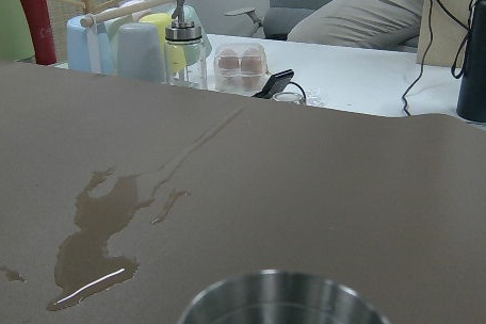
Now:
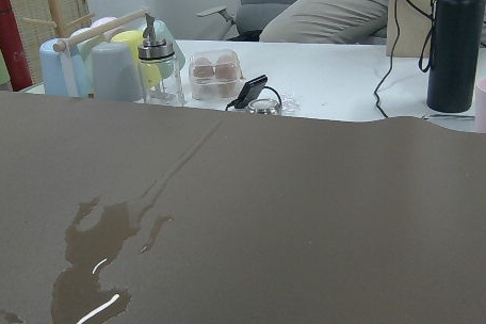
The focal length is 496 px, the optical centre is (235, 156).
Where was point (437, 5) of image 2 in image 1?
[475, 11]
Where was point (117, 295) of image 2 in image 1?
[125, 263]
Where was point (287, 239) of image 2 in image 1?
[307, 222]
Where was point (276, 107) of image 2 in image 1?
[301, 101]
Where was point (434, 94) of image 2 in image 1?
[465, 101]
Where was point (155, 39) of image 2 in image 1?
[183, 21]
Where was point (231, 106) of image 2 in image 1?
[255, 96]
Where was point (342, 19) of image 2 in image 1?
[373, 25]
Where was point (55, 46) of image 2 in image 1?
[83, 21]
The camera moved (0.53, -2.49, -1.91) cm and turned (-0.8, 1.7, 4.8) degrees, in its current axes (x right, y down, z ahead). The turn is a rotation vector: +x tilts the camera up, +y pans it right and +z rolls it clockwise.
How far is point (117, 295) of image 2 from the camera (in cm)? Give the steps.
In image 1: (125, 263)
Lens distortion: small
Corrected for the turn = (125, 263) rotated by (0.8, -1.7, -4.8) degrees = (119, 266)
Shift in y = 266 - 295 = -29 px
Pixels from centre = 266 - 156 = 110 px
Depth = (focal length · move down - pixels from centre · move ahead) / shift = (496 · (-2.49) - 110 · (-1.91)) / (-29) = (-1235.04 - (-210.1)) / (-29) = -1024.94 / (-29) = 35.3 cm
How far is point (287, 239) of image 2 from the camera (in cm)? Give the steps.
In image 1: (307, 222)
Lens distortion: small
Corrected for the turn = (307, 222) rotated by (0.8, -1.7, -4.8) degrees = (297, 209)
Shift in y = 209 - 239 = -30 px
Pixels from centre = 209 - 156 = 53 px
Depth = (focal length · move down - pixels from centre · move ahead) / shift = (496 · (-2.49) - 53 · (-1.91)) / (-30) = (-1235.04 - (-101.23)) / (-30) = -1133.81 / (-30) = 37.8 cm
